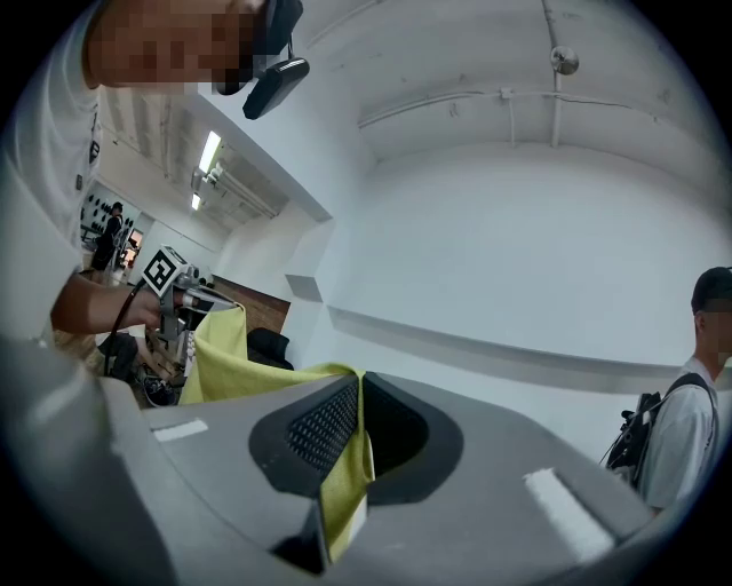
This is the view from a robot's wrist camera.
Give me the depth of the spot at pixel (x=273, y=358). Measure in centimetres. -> 108.2 cm, roughly.
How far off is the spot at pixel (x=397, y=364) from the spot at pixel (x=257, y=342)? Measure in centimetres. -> They're about 99.8 cm apart.
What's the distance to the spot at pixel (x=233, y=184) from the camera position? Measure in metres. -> That's 2.093 m.
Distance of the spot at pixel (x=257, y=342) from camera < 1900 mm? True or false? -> True.
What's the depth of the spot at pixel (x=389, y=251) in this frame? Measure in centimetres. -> Roughly 112.1 cm.
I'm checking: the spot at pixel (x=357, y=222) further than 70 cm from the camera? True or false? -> True.
